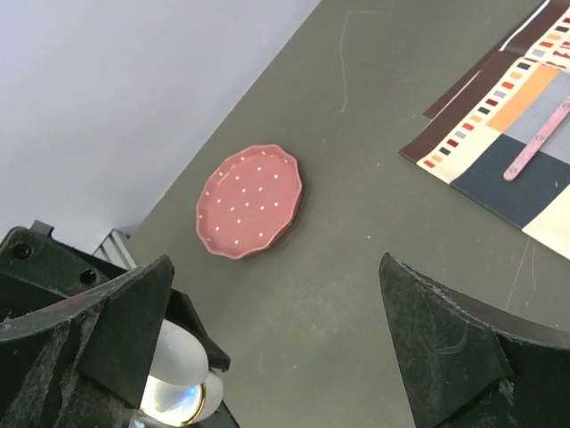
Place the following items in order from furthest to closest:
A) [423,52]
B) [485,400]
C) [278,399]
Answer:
[423,52], [278,399], [485,400]

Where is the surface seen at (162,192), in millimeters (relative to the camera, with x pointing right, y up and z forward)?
(-263, 53, 749)

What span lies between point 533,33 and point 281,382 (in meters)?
0.548

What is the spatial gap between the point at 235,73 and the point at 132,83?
0.689 feet

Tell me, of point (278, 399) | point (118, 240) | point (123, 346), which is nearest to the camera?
point (123, 346)

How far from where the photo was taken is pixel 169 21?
0.596 meters

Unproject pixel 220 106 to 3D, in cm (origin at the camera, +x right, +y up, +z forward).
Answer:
(-13.6, 23.2, 73.4)

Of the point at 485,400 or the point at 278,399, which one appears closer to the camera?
the point at 485,400

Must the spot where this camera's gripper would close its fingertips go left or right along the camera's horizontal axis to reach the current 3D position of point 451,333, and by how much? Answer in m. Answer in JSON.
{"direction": "right", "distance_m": 0.046}

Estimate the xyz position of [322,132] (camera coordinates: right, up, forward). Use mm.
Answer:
(61, 135, 557)

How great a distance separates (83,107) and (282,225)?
39.6 cm

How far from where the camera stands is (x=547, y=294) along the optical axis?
0.333 meters

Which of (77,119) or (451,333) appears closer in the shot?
(451,333)

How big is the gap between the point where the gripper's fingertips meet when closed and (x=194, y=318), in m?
0.082

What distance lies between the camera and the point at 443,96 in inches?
18.75

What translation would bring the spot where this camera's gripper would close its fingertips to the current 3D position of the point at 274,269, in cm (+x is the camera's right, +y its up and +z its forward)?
(-1.1, -5.5, 34.7)

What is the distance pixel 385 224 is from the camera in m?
0.443

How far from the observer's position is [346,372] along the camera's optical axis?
15.49 inches

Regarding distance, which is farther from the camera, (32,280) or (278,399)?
(278,399)

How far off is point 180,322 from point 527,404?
17.7 centimetres

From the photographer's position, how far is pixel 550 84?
0.410 meters

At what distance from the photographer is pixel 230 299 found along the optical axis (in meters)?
0.513

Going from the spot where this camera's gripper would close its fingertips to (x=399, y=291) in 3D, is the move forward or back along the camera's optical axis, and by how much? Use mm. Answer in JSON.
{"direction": "back", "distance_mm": 23}

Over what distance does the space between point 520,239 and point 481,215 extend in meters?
0.046

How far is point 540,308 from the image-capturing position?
33.1 cm

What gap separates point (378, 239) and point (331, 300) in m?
0.096

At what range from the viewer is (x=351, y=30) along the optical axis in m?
0.623
